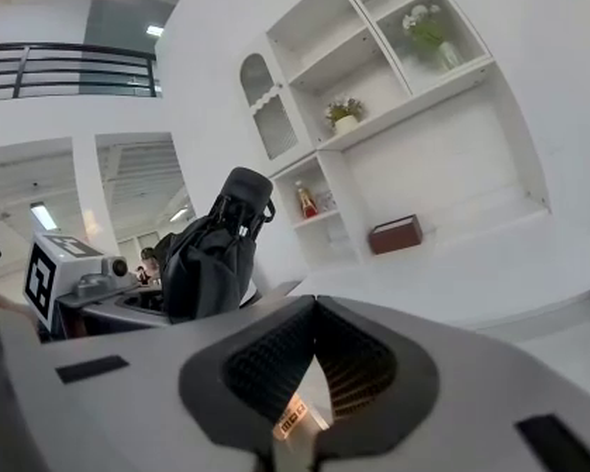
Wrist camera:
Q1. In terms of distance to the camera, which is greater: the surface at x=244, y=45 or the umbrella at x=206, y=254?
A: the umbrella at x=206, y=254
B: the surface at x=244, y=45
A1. B: the surface at x=244, y=45

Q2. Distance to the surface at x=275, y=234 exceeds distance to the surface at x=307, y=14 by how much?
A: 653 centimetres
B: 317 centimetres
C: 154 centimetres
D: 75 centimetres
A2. D: 75 centimetres

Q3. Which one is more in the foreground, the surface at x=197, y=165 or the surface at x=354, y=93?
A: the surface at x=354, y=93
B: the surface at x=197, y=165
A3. A: the surface at x=354, y=93

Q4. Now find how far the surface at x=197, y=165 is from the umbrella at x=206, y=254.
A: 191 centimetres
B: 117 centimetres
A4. A: 191 centimetres

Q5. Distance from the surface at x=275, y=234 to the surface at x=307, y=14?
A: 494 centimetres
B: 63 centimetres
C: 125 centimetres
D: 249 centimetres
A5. C: 125 centimetres

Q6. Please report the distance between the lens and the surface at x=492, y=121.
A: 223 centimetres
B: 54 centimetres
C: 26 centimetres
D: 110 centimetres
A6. B: 54 centimetres

